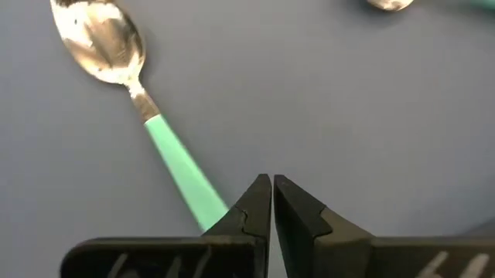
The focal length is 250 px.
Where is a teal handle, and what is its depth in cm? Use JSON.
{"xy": [209, 208], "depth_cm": 14.6}
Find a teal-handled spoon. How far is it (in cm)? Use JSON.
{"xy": [100, 35], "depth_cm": 13.8}
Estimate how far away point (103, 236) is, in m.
0.147
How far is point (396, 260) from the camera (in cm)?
3.6
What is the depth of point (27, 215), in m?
0.143
